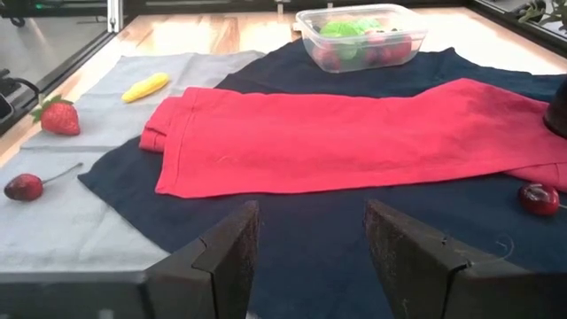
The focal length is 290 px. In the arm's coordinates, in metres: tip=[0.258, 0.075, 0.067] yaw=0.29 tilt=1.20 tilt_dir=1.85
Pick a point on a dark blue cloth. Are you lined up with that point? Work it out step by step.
Dark blue cloth: pixel (321, 244)
Where the gripper would land if lowered straight down: (301, 299)
Error right in the image ~ 0.015 m
Error up in the image ~ 0.036 m
Image right, in the arm's axes = (cos(yaw), sin(yaw)) = (cos(0.29), sin(0.29)) = (0.958, 0.286)
Image up, in the arm's axes = (-sin(yaw), cos(yaw)) = (-0.286, 0.958)
Move = error right * image right + error up * image up = 0.015 * (0.958, 0.286) + 0.036 * (-0.286, 0.958) = (0.004, 0.039) m
Target = tip + move = (0.258, 0.075) + (0.004, 0.039) = (0.262, 0.114) m
Distance to move = sqrt(0.004**2 + 0.039**2) = 0.039 m
Lined up (within 0.02 m)? 0.039 >= 0.02, so no
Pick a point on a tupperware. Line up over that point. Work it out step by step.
Tupperware: pixel (362, 35)
Where the gripper would land if lowered straight down: (301, 299)
Error right in the image ~ 0.087 m
Error up in the image ~ 0.300 m
Image right, in the arm's axes = (cos(yaw), sin(yaw)) = (cos(0.29), sin(0.29)) = (0.958, 0.286)
Image up, in the arm's axes = (-sin(yaw), cos(yaw)) = (-0.286, 0.958)
Move = error right * image right + error up * image up = 0.087 * (0.958, 0.286) + 0.300 * (-0.286, 0.958) = (-0.002, 0.312) m
Target = tip + move = (0.258, 0.075) + (-0.002, 0.312) = (0.256, 0.387) m
Distance to move = sqrt((-0.002)**2 + 0.312**2) = 0.312 m
Lined up before the move (within 0.02 m)? 0.312 >= 0.02, so no
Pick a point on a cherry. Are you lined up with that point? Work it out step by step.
Cherry: pixel (21, 185)
Where the gripper would land if lowered straight down: (301, 299)
Error right in the image ~ -0.214 m
Error up in the image ~ 0.084 m
Image right, in the arm's axes = (cos(yaw), sin(yaw)) = (cos(0.29), sin(0.29)) = (0.958, 0.286)
Image up, in the arm's axes = (-sin(yaw), cos(yaw)) = (-0.286, 0.958)
Move = error right * image right + error up * image up = -0.214 * (0.958, 0.286) + 0.084 * (-0.286, 0.958) = (-0.229, 0.019) m
Target = tip + move = (0.258, 0.075) + (-0.229, 0.019) = (0.029, 0.094) m
Distance to move = sqrt((-0.229)**2 + 0.019**2) = 0.230 m
Lined up (within 0.02 m)? 0.230 >= 0.02, so no
